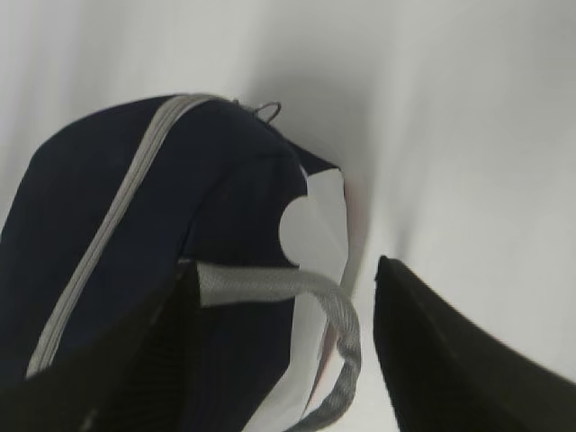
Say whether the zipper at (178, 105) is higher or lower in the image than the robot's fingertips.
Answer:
Higher.
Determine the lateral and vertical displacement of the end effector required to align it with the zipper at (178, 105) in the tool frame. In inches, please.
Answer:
Left 1.9 in, up 1.1 in.
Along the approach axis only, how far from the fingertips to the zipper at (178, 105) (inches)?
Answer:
4.3 in.
